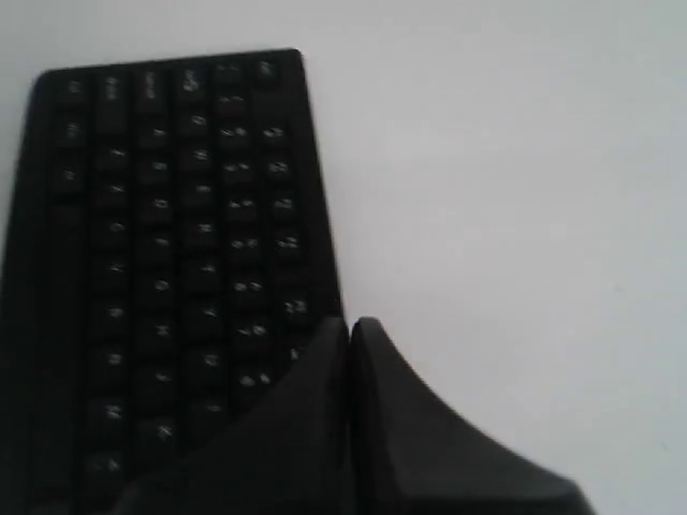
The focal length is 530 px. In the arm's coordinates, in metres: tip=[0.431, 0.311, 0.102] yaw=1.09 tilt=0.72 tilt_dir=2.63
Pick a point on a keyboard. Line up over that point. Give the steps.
Keyboard: at (170, 283)
Spot straight below the gripper: (332, 410)
Gap right in the picture: about -0.071 m
Gap up in the picture: about 0.049 m
Picture right, in the arm's axes = (cos(yaw), sin(yaw)) = (cos(1.09), sin(1.09)) = (0.462, 0.887)
Picture up, in the arm's axes = (-sin(yaw), cos(yaw)) = (-0.887, 0.462)
Move = gap right * picture right + gap up * picture up = -0.071 * (0.462, 0.887) + 0.049 * (-0.887, 0.462) = (-0.076, -0.040) m
New position = tip + move = (0.431, 0.311) + (-0.076, -0.040) = (0.355, 0.271) m
Length of the move = sqrt((-0.076)^2 + (-0.040)^2) = 0.086 m
Lined up before the move (within 0.02 m)? 0.086 >= 0.02, so no
